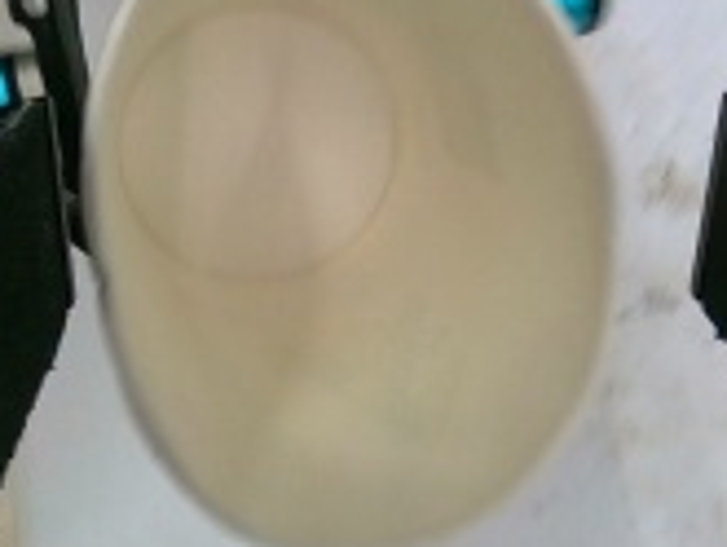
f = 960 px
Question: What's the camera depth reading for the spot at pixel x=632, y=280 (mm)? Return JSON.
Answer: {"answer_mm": 248}

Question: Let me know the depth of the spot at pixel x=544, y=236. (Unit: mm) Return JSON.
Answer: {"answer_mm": 129}

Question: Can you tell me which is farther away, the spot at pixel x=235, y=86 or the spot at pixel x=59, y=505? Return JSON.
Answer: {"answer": "spot at pixel x=59, y=505"}

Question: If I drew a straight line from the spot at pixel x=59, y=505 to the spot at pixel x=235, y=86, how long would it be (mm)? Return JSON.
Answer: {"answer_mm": 118}

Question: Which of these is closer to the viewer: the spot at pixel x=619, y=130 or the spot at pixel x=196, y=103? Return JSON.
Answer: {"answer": "spot at pixel x=196, y=103"}

